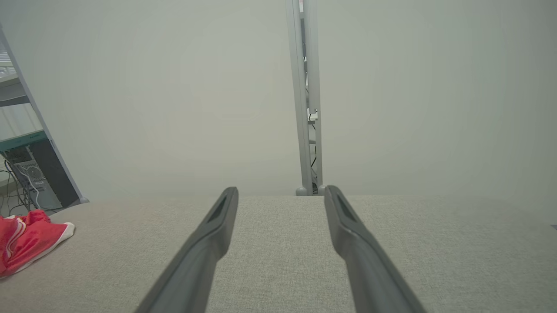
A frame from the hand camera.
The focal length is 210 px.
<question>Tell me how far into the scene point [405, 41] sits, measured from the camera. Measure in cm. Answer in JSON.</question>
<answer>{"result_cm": 52.6}</answer>
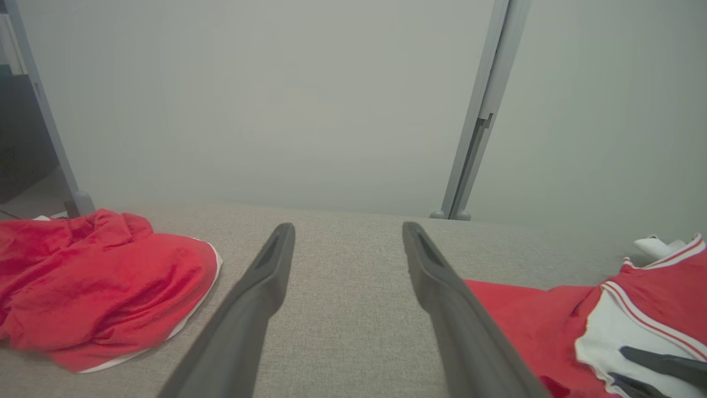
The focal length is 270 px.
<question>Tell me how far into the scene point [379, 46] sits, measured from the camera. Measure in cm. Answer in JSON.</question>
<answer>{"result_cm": 55.0}</answer>
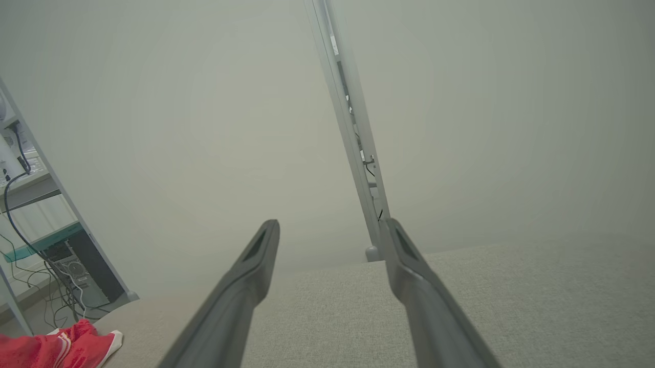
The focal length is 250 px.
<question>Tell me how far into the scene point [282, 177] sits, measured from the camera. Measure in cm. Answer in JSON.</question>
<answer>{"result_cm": 70.2}</answer>
